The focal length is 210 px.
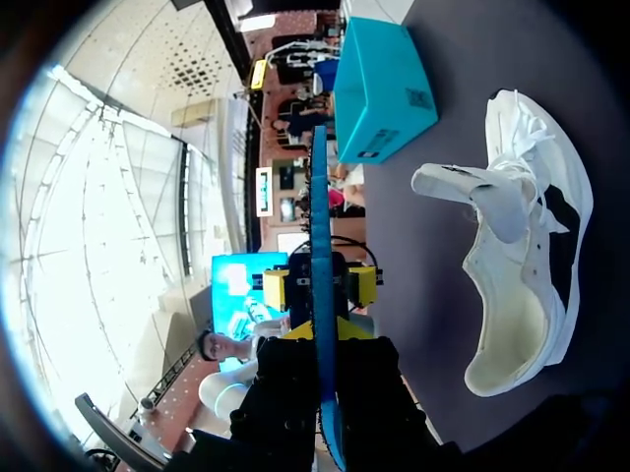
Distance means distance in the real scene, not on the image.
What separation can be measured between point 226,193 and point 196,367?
4.627m

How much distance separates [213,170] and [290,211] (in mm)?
2753

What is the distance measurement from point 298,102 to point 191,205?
4.495 meters

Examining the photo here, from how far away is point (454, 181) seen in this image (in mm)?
85

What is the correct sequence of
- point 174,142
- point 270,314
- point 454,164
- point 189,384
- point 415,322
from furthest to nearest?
point 174,142 → point 189,384 → point 270,314 → point 415,322 → point 454,164

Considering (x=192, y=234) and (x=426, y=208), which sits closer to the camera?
(x=426, y=208)

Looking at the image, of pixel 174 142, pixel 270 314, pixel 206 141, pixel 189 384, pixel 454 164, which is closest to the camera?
pixel 454 164

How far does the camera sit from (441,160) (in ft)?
1.043

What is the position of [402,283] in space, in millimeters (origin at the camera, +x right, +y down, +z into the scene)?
(203, 116, 543)

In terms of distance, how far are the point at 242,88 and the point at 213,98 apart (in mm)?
1078

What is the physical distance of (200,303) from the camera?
15.540ft

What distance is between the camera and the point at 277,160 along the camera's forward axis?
6.137m

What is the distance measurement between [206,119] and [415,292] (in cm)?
665.1

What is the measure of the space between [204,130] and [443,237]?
6684mm

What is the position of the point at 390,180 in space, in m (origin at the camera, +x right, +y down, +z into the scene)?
(0.181, -0.182, 0.575)

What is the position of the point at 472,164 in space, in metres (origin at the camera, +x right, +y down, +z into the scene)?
(0.213, -0.114, 0.237)

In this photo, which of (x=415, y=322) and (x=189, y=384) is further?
(x=189, y=384)

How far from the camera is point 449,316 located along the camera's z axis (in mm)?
319

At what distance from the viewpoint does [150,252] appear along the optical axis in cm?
364.4

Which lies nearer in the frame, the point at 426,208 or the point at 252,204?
the point at 426,208

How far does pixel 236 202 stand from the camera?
6017mm

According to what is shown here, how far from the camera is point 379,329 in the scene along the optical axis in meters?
0.744

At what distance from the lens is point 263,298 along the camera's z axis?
1.381 m
